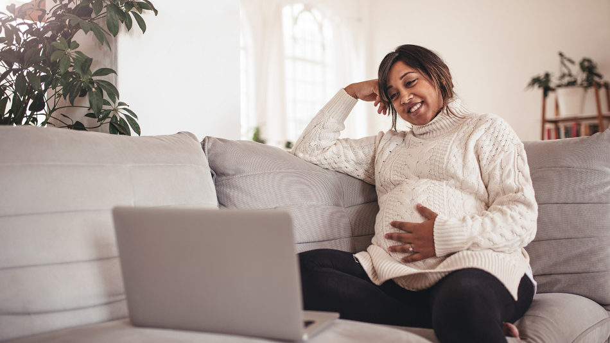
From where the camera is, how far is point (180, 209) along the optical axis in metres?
0.65

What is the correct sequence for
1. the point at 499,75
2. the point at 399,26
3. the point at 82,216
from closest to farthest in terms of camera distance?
1. the point at 82,216
2. the point at 499,75
3. the point at 399,26

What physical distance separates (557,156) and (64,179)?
4.50 ft

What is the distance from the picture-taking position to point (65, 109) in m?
1.79

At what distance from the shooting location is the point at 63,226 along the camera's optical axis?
2.89 feet

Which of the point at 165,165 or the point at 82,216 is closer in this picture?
the point at 82,216

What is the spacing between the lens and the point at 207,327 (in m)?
0.68

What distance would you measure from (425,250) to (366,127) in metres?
5.03

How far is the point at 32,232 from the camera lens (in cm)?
85

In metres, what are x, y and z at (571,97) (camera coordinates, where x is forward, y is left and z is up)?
(4.03, -2.50, 0.69)

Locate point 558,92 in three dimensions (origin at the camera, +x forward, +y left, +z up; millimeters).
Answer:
(4102, -2417, 754)

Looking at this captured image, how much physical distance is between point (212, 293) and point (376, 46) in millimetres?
5799

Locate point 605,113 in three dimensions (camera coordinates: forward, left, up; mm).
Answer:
(3955, -2762, 538)

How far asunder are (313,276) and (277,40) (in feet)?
14.8

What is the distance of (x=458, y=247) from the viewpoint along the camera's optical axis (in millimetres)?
1050

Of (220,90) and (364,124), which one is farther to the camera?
(364,124)

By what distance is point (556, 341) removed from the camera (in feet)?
3.32

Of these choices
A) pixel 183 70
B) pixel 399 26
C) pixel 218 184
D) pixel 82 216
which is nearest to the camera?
pixel 82 216

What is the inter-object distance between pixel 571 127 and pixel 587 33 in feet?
3.26

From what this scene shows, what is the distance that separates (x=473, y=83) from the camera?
16.4ft

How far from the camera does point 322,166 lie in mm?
1508

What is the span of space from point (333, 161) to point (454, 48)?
4285mm

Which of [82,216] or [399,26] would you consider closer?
[82,216]
